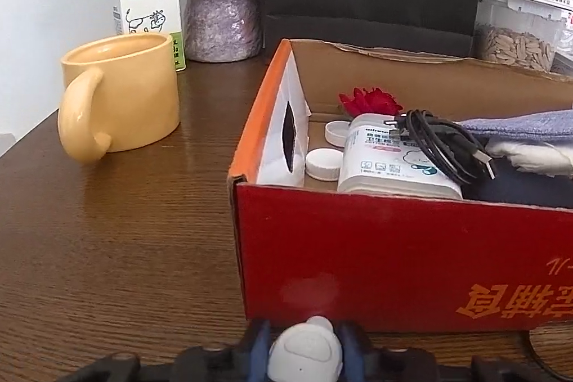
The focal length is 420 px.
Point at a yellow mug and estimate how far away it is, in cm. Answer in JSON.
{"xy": [119, 100], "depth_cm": 27.9}
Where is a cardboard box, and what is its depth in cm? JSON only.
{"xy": [388, 263], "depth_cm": 14.5}
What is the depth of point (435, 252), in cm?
14.0
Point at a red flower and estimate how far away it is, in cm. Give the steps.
Location: (366, 100)
Edge pixels: (341, 102), (395, 100)
Size in pixels = √((395 - 341)² + (102 - 100)²) = 54 px
True size ≈ 4.0 cm
Depth = focal length · true size / size in pixels = 420 · 4.0 / 54 = 31.1 cm
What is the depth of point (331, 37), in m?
0.474
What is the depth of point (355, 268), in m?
0.147
